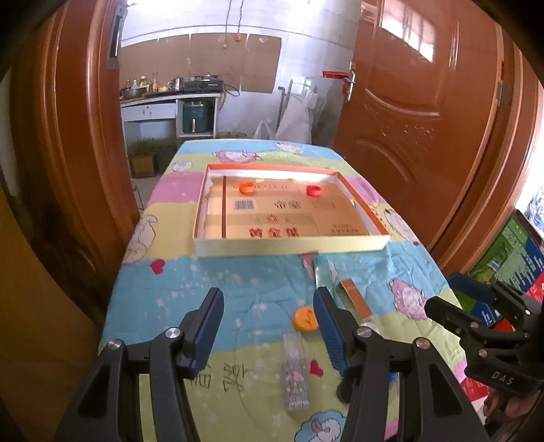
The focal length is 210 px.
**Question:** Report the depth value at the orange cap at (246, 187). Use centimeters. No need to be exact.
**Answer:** 38 cm.

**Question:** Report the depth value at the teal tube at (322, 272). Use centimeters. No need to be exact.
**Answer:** 26 cm.

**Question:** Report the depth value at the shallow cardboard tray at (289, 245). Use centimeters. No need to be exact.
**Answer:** 28 cm.

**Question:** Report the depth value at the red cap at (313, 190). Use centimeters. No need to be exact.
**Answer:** 40 cm.

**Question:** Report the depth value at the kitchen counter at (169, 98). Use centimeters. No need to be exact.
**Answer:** 121 cm.

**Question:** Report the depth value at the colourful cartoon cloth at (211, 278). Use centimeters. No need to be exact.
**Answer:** 24 cm.

